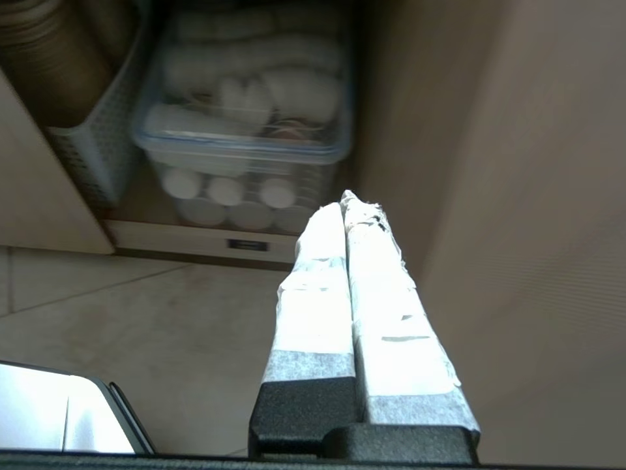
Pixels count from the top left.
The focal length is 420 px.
Operator: Depth reading at the grey perforated basket located at (92, 164)?
(1) 1941 millimetres
(2) 631 millimetres
(3) 3403 millimetres
(4) 1107 millimetres
Robot: 2
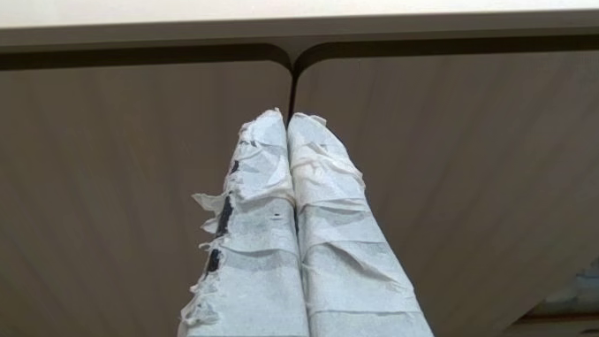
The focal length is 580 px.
Operator: Depth reading at the closed doors located at (26, 196)?
(1) 967 millimetres
(2) 485 millimetres
Robot: 2
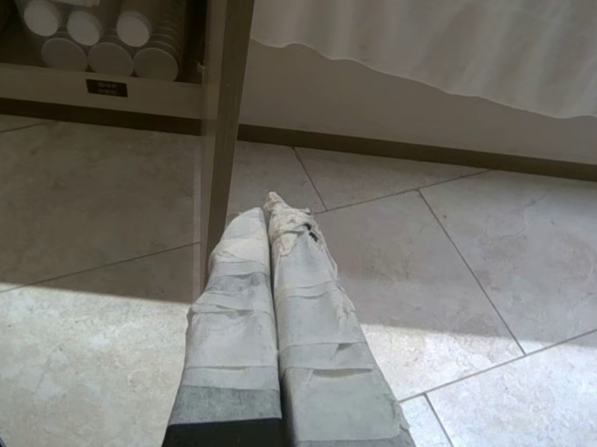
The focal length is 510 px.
Operator: Depth reading at the spot at (400, 100)?
(1) 891 millimetres
(2) 465 millimetres
Robot: 1
